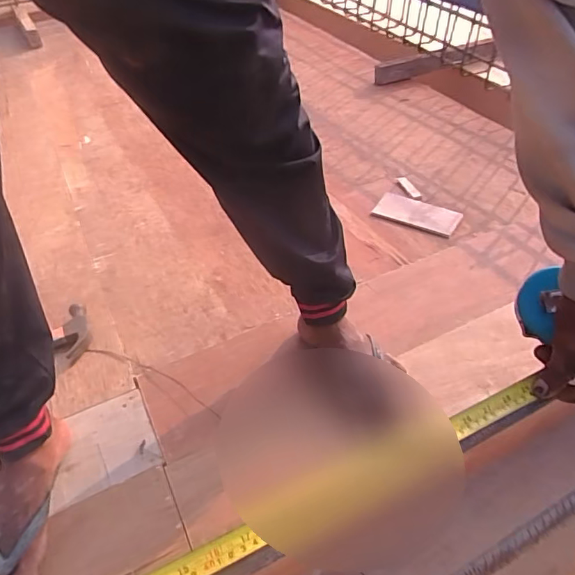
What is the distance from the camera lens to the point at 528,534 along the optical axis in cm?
38.1

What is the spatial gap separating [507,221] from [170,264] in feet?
2.44

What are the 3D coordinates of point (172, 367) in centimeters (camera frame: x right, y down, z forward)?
(-19.2, 13.3, 80.3)

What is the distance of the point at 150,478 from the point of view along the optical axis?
2.175 ft

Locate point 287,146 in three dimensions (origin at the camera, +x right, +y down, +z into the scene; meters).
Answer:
(0.000, -0.171, 0.584)

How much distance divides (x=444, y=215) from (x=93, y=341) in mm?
773

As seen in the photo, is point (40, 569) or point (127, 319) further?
point (127, 319)

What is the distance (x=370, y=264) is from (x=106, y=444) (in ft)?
1.89

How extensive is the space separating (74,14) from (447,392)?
679 millimetres

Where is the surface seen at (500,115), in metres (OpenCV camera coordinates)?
(0.588, -0.473, 1.331)

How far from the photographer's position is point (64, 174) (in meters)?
1.30

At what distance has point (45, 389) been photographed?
0.59 metres

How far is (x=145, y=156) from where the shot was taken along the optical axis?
1.39 m

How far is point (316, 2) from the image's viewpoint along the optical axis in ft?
6.94

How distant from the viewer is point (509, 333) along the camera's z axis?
0.82 meters

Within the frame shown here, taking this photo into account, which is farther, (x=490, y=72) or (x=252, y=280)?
(x=490, y=72)

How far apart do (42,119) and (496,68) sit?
1.35m

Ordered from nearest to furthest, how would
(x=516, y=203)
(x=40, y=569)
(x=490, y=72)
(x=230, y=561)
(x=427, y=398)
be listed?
(x=230, y=561)
(x=40, y=569)
(x=427, y=398)
(x=516, y=203)
(x=490, y=72)

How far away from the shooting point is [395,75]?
1.62 metres

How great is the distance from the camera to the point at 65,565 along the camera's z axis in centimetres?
58.5

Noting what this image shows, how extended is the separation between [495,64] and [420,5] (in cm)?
40.3

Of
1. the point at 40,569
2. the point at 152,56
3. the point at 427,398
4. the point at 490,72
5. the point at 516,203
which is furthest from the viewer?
the point at 490,72

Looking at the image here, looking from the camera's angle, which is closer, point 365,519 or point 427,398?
point 427,398
